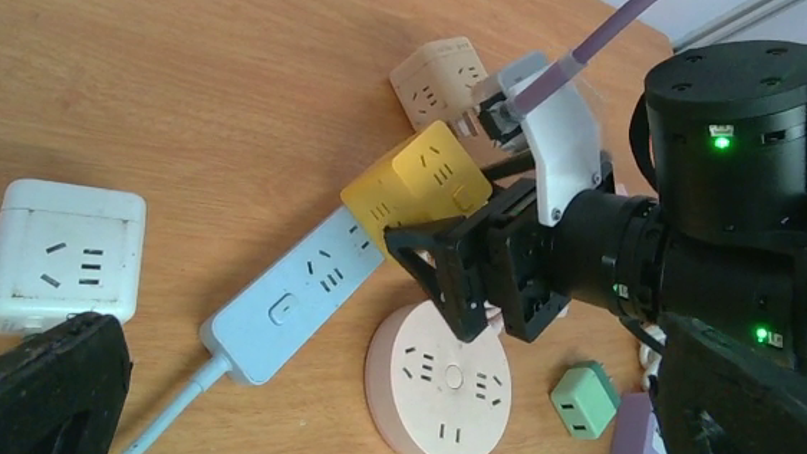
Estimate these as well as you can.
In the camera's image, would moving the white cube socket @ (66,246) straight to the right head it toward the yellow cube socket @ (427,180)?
yes
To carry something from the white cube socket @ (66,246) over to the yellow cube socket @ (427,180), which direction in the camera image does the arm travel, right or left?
right
